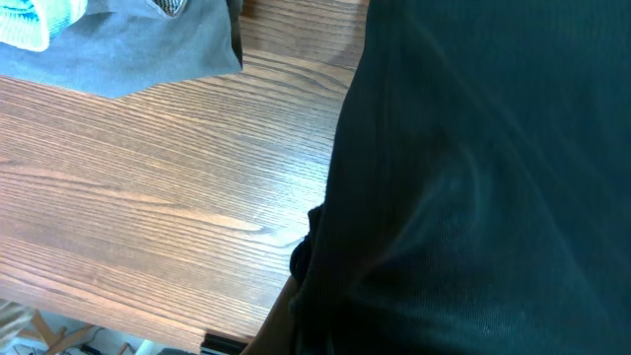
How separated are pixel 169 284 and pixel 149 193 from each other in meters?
0.132

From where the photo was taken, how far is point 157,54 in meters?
0.174

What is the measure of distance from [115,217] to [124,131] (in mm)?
111

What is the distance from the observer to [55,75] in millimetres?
186

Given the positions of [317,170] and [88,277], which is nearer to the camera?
[317,170]

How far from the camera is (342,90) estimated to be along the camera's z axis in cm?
23.5

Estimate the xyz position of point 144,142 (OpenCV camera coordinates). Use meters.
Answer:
(-0.156, -0.032, 0.289)

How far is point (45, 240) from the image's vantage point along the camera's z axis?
1.262 ft

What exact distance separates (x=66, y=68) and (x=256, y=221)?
188mm

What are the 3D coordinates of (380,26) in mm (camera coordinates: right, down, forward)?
(41, -98, 206)

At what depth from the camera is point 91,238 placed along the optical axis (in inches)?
14.49

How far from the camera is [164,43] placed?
0.170 meters

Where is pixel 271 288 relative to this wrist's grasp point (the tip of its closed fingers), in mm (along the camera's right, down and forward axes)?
(-50, 89, 262)

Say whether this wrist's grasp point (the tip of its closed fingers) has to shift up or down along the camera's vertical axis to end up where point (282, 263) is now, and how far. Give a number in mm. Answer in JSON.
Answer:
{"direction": "down", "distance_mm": 55}

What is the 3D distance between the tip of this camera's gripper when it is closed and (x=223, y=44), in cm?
14.2

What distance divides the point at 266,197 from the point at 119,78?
15.1 cm

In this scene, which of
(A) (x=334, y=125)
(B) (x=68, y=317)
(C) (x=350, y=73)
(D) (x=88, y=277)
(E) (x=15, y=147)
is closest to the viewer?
(C) (x=350, y=73)

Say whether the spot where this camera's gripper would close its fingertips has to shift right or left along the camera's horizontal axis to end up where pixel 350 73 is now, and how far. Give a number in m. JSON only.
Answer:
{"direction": "right", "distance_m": 0.025}

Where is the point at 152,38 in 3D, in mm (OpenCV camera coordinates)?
(-88, -74, 169)

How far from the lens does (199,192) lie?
306 mm

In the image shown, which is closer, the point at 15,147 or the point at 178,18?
the point at 178,18

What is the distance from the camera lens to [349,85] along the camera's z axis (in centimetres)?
23.2

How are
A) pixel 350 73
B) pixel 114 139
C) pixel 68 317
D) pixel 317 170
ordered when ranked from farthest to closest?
pixel 68 317 → pixel 114 139 → pixel 317 170 → pixel 350 73

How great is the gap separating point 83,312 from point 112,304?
0.065m

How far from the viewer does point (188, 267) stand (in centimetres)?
36.4

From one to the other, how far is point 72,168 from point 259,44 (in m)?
0.240

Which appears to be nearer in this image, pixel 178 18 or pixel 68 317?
pixel 178 18
